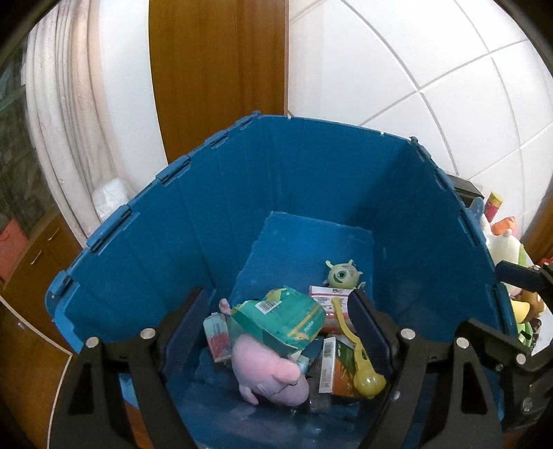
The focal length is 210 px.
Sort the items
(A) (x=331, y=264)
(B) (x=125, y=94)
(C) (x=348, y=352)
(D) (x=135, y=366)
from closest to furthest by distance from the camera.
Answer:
(D) (x=135, y=366)
(C) (x=348, y=352)
(A) (x=331, y=264)
(B) (x=125, y=94)

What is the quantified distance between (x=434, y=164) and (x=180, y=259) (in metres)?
0.445

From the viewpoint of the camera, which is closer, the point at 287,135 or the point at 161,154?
the point at 287,135

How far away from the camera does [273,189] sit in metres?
0.610

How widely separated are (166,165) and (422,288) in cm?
105.3

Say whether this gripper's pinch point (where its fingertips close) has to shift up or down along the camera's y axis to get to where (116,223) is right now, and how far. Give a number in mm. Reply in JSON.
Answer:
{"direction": "up", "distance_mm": 45}

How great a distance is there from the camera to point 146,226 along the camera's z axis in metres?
0.210

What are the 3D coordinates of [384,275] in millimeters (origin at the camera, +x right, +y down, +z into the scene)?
(235, 90, 412)

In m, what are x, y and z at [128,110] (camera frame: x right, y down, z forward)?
(-0.700, -0.587, 0.696)

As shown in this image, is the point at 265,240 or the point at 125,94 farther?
the point at 125,94

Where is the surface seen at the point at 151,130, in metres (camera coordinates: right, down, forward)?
(-0.569, -0.475, 0.762)

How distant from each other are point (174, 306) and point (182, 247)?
8.7 centimetres

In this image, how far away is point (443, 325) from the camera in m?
0.175

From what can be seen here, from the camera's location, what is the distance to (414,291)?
0.890ft

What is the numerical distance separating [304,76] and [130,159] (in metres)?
0.950

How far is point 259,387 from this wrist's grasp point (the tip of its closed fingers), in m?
0.161

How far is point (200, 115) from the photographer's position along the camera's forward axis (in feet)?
1.777

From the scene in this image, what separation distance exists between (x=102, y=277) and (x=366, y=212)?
0.606 metres

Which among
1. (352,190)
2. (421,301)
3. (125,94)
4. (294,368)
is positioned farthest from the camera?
(125,94)

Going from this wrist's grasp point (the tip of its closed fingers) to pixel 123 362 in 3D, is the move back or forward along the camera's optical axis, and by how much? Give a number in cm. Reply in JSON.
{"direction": "back", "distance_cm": 7.6}

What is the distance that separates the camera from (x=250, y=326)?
24.2 cm

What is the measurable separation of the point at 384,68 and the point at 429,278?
2.045ft

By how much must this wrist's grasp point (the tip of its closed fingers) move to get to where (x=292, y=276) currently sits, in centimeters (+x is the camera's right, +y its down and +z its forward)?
(3.9, 6.5, 35.7)

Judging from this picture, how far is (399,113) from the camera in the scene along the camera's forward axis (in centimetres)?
53.1

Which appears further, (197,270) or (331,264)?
(331,264)

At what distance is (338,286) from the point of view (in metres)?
0.426

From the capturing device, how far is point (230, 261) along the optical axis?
1.420 feet
